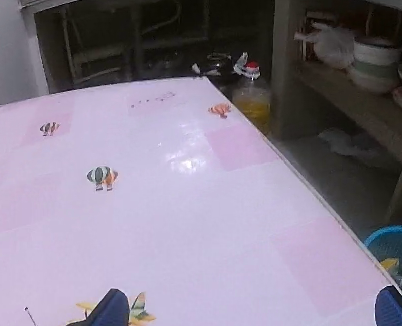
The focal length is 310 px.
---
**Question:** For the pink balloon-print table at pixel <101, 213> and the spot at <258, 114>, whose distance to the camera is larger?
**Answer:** The spot at <258, 114>

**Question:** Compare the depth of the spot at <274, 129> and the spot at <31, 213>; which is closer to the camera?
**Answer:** The spot at <31, 213>

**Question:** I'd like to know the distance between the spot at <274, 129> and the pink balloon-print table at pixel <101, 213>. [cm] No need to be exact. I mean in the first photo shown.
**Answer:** 108 cm

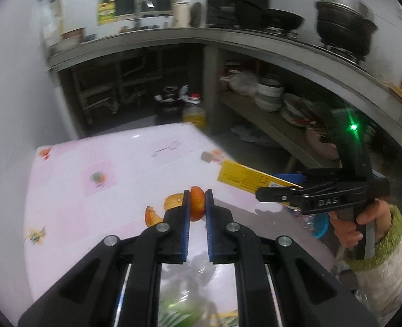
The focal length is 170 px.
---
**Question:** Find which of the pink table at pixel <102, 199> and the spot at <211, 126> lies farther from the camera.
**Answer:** The spot at <211, 126>

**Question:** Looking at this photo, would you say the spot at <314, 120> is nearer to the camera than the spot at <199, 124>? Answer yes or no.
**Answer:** Yes

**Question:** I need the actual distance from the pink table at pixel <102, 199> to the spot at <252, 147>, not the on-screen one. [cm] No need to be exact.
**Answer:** 107 cm

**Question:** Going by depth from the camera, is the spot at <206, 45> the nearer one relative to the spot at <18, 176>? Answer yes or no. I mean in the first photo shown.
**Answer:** No

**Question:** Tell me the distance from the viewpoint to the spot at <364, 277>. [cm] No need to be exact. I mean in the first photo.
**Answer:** 22 cm

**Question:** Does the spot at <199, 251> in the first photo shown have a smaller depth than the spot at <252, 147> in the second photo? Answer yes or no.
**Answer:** Yes

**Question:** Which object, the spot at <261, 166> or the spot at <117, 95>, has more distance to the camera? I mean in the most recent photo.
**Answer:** The spot at <117, 95>

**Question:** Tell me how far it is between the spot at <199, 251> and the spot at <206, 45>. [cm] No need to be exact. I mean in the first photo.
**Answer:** 144 cm

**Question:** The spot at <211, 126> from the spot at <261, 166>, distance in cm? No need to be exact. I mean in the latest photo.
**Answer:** 46 cm

